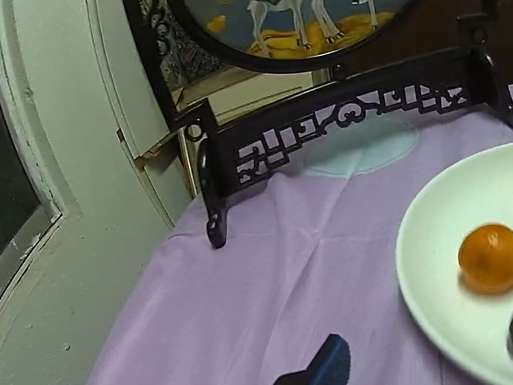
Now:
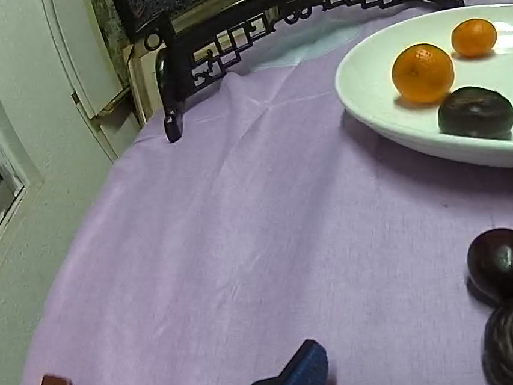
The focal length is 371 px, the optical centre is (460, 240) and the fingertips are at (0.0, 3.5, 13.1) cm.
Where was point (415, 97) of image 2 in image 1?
[483, 287]
